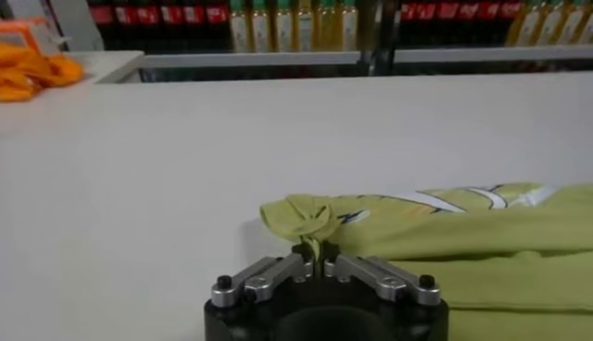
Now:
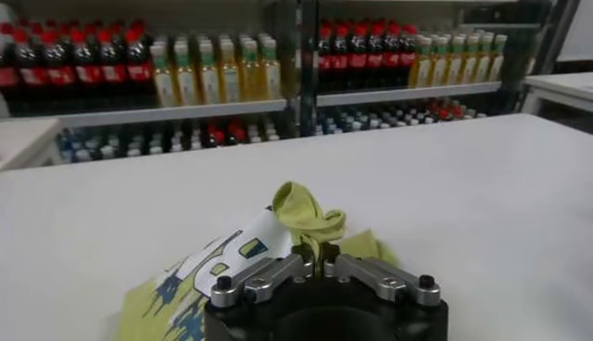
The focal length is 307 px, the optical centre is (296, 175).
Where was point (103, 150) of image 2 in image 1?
hidden
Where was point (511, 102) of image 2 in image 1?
out of view
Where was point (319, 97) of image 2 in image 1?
[397, 52]
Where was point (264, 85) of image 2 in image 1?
[339, 35]
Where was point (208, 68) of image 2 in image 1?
[282, 12]
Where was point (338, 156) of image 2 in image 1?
[418, 95]
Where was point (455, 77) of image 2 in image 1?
[570, 35]
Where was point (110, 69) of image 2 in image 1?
[191, 9]
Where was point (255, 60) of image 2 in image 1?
[332, 6]
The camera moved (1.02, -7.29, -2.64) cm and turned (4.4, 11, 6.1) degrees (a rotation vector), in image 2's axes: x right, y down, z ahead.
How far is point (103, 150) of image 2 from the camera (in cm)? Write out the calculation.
Match in image 1: hidden, so can't triangulate
Depth by eye ≈ 102.9 cm
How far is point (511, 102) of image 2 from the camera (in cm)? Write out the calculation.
Match in image 1: out of view, so can't triangulate
Depth by eye ≈ 133.4 cm
